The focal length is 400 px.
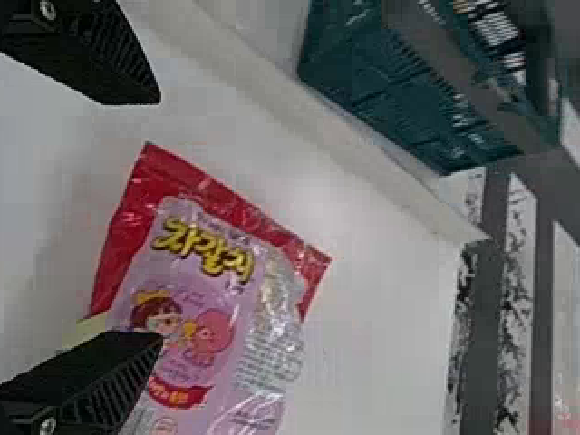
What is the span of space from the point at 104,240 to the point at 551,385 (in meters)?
3.014

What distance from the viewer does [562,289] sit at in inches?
110.02

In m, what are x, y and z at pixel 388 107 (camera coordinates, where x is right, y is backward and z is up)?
(0.116, -0.455, 0.128)

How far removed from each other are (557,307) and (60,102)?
323.6cm

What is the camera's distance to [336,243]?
1.409 ft

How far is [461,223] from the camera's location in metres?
0.531

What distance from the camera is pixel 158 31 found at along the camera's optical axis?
34.1 centimetres

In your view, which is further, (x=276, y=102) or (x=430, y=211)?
(x=430, y=211)

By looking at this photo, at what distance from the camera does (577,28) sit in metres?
4.131

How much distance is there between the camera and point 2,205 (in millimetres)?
259

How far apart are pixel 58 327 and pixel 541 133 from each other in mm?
505

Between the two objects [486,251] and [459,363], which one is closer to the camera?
[459,363]

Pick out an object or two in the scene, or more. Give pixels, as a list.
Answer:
- bag (198, 307)

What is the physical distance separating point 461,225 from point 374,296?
0.182 m

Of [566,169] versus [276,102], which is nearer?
[276,102]

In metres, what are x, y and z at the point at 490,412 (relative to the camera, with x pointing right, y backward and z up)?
(1.020, -1.950, -0.994)

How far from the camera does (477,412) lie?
1.882 metres

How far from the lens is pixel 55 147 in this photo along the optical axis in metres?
0.282
